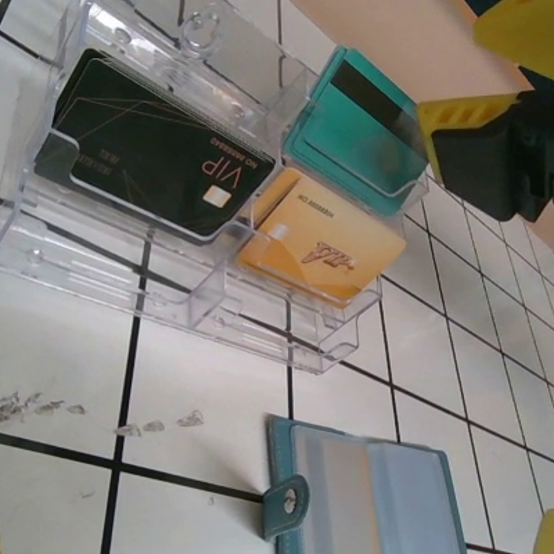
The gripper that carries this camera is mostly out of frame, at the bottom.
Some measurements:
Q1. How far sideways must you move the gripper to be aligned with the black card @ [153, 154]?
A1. About 5 centimeters to the left.

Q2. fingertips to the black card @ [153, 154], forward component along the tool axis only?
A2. Roughly 16 centimeters ahead of the tips.

